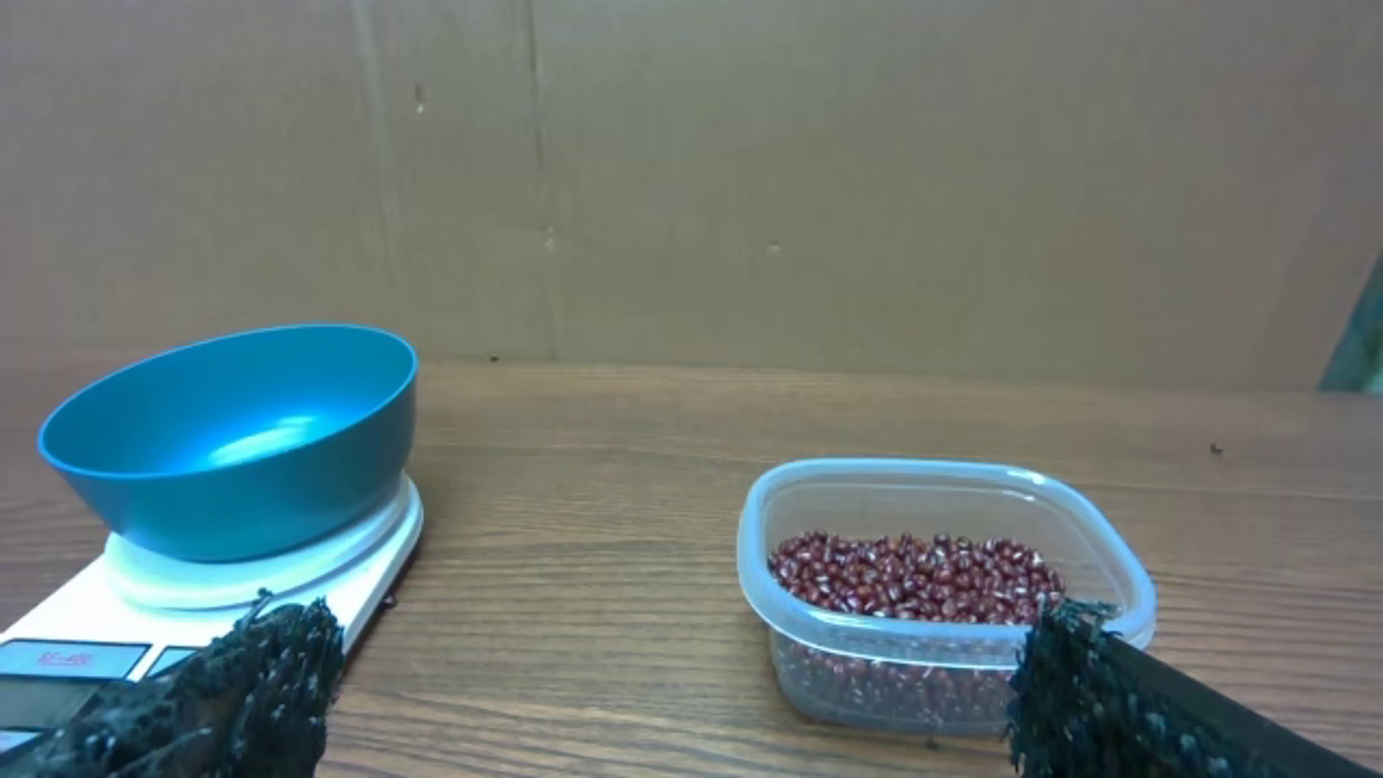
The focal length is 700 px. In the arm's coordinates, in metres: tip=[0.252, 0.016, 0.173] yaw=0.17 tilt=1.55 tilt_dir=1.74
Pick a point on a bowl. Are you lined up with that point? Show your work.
Bowl: pixel (243, 403)
Spot straight below the gripper: below the picture
Error right in the picture ≈ -0.266 m
Error up in the picture ≈ 0.300 m
Picture right, in the arm's axes = (cos(yaw), sin(yaw)) = (cos(0.17), sin(0.17)) = (0.986, 0.169)
Picture up, in the arm's axes = (-sin(yaw), cos(yaw)) = (-0.169, 0.986)
Move = error right · picture right + error up · picture up = -0.266 · (0.986, 0.169) + 0.300 · (-0.169, 0.986) = (-0.313, 0.251) m
Goal = tip + move = (0.252, 0.016) + (-0.313, 0.251) = (-0.061, 0.267) m
Distance to move = √((-0.313)² + 0.251²) = 0.401 m
Lined up (within 0.02 m)? 0.401 ≥ 0.02, so no
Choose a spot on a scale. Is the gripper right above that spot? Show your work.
Scale: pixel (145, 606)
Spot straight below the gripper: below the picture
Error right in the picture ≈ -0.248 m
Error up in the picture ≈ 0.171 m
Picture right, in the arm's axes = (cos(yaw), sin(yaw)) = (cos(0.17), sin(0.17)) = (0.986, 0.169)
Picture up, in the arm's axes = (-sin(yaw), cos(yaw)) = (-0.169, 0.986)
Move = error right · picture right + error up · picture up = -0.248 · (0.986, 0.169) + 0.171 · (-0.169, 0.986) = (-0.273, 0.127) m
Goal = tip + move = (0.252, 0.016) + (-0.273, 0.127) = (-0.021, 0.143) m
Distance to move = √((-0.273)² + 0.127²) = 0.301 m
Lined up (within 0.02 m)? 0.301 ≥ 0.02, so no
